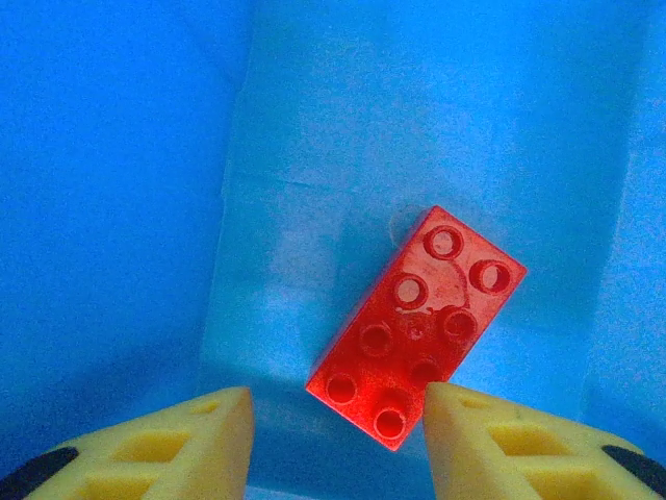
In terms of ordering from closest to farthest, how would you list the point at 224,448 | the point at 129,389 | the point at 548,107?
the point at 224,448, the point at 129,389, the point at 548,107

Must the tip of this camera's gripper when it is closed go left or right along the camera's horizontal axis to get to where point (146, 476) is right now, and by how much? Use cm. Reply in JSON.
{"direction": "left", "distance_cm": 2.8}

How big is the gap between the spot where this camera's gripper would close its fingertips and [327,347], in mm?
32

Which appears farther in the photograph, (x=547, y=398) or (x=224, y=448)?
(x=547, y=398)

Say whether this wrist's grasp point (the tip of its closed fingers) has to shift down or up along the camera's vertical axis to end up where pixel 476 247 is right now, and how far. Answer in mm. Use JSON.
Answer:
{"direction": "up", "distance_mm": 36}

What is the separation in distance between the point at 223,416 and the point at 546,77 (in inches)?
5.29

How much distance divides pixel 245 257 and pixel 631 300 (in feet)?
0.385

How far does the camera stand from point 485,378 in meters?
0.130

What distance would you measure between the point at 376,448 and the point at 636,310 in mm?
89

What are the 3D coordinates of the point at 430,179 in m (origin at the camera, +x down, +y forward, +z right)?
(-0.023, 0.130, 0.031)

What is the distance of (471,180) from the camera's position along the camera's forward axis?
13.0 cm

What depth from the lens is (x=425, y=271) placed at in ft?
0.366

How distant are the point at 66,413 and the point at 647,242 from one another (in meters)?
0.150

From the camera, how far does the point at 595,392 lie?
0.123 m

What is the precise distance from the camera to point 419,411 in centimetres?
11.3

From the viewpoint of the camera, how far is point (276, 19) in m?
0.132

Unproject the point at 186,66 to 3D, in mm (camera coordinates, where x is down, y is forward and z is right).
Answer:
(-46, 100, -36)

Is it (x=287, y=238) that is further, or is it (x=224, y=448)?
(x=287, y=238)

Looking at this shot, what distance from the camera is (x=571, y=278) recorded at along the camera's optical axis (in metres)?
0.128

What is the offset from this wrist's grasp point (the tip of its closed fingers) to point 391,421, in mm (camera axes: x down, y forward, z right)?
(12, 20, 15)

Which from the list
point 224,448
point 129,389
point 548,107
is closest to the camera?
point 224,448

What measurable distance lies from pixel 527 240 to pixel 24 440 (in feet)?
0.438

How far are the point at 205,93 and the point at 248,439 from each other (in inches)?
3.52

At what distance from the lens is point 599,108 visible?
0.127m

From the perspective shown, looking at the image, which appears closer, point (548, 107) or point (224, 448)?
point (224, 448)

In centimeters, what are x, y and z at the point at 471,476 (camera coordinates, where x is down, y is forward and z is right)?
(3.5, 6.3, 2.2)

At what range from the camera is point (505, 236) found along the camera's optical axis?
0.425ft
